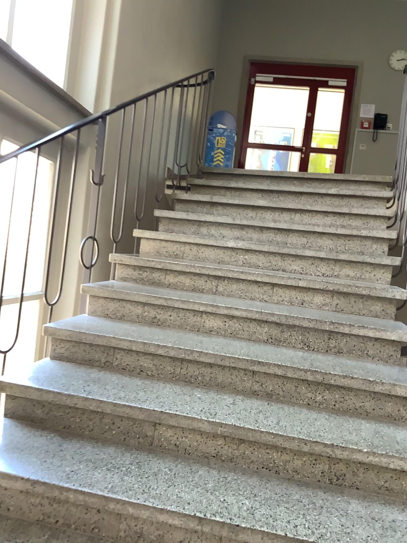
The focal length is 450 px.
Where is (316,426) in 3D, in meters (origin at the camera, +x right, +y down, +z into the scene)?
(0.40, 0.57, 1.61)

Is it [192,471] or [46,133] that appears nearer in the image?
[192,471]

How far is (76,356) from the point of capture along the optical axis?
2.03m

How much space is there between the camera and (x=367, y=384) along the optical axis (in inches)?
69.6

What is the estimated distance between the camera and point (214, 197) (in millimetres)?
3576

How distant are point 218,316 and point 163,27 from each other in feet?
10.0

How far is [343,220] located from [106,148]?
1686 millimetres

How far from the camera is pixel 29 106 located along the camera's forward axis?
2.21 metres

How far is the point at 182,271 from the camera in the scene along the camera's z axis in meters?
2.59

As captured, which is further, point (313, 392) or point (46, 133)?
point (46, 133)

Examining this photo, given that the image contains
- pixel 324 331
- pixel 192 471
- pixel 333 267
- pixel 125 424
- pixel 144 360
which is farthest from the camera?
pixel 333 267

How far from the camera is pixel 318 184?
139 inches

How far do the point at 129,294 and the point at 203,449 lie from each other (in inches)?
36.6

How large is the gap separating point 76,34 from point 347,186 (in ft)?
7.32

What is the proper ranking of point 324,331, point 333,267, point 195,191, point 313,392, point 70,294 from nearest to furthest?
point 313,392
point 324,331
point 70,294
point 333,267
point 195,191

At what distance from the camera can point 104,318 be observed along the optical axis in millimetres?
2346

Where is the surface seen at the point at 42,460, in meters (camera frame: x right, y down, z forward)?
(-0.52, 0.63, 1.47)

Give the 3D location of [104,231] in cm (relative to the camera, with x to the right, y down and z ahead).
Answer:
(-60, -21, 273)

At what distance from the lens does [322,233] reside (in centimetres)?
294

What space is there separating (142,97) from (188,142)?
95cm

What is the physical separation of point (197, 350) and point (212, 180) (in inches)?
85.1

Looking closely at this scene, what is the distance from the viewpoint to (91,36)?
295 cm
